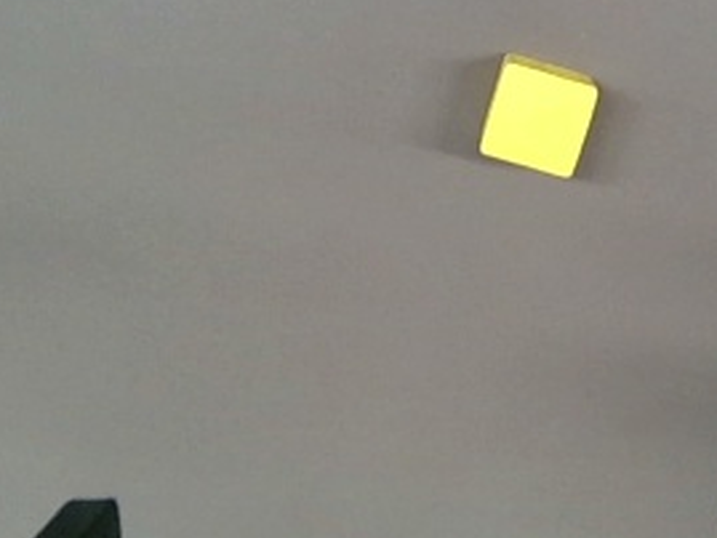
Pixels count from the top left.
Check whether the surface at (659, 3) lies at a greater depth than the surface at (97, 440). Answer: no
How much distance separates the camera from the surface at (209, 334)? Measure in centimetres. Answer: 62.9 cm
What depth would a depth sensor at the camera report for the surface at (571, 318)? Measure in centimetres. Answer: 59.4 cm
